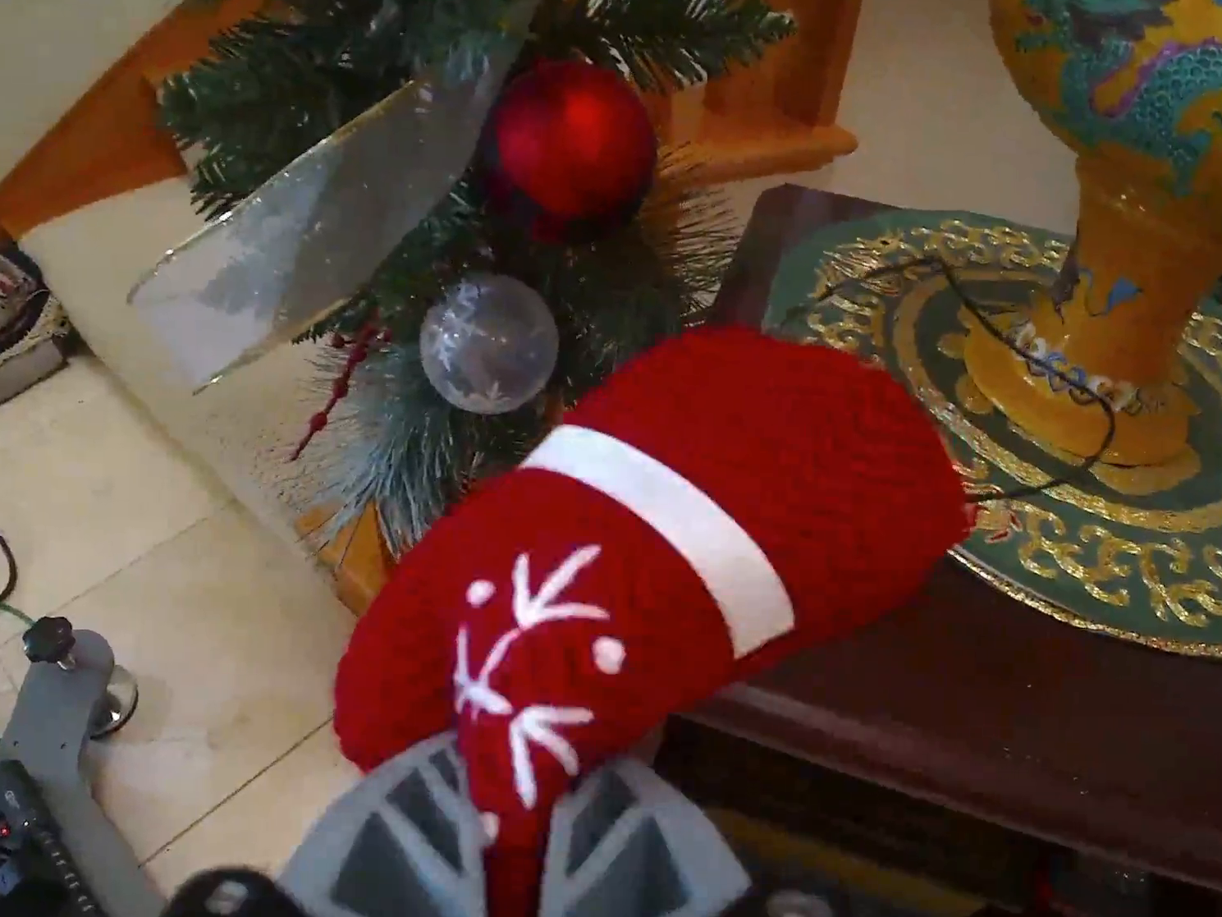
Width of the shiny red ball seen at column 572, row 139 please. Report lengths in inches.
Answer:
About 3 in across.
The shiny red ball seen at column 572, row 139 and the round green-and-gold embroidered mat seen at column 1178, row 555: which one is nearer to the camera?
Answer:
Closer: the round green-and-gold embroidered mat
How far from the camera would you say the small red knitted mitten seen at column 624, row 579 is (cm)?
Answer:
I'd say 9 cm.
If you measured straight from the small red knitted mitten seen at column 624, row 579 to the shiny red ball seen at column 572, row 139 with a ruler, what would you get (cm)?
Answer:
It comes to 29 cm.
